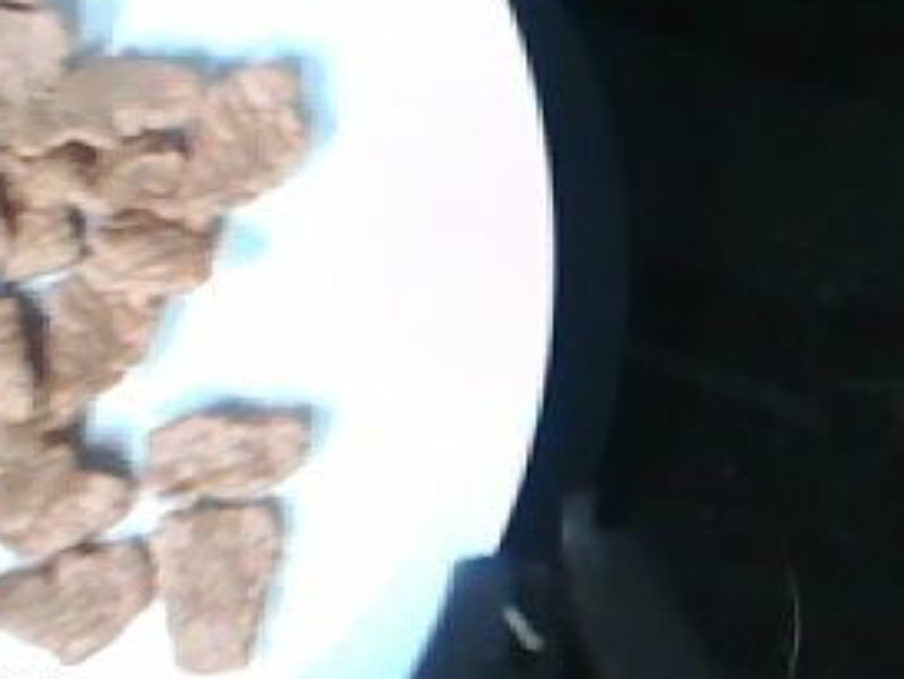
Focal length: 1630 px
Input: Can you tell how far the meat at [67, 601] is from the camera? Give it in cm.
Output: 24 cm.
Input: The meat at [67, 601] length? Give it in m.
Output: 0.02 m.
